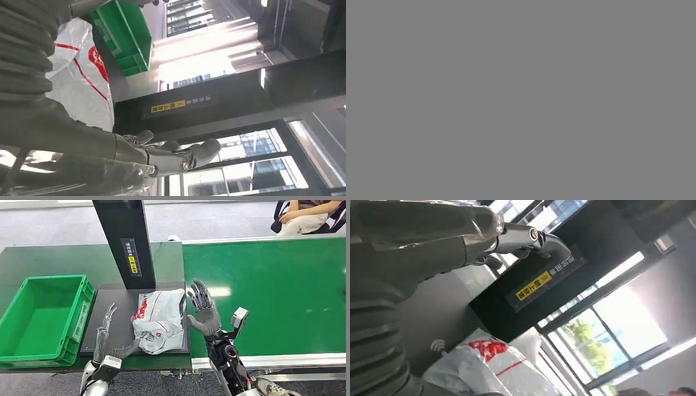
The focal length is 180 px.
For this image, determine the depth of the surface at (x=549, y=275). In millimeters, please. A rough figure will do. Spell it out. Four hundred twenty-one millimetres
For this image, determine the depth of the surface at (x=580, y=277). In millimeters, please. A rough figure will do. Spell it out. Four hundred six millimetres
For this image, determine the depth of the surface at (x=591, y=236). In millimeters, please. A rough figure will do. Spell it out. Three hundred ninety-three millimetres
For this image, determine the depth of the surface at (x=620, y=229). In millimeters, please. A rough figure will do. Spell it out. Three hundred seventy-nine millimetres
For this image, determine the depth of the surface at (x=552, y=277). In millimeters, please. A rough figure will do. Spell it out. Four hundred twenty millimetres
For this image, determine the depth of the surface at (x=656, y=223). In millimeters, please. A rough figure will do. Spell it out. Three hundred sixty-two millimetres
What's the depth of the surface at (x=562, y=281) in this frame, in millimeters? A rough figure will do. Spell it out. Four hundred eighteen millimetres
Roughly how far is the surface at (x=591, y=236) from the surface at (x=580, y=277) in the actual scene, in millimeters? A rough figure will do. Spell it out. Ninety-five millimetres
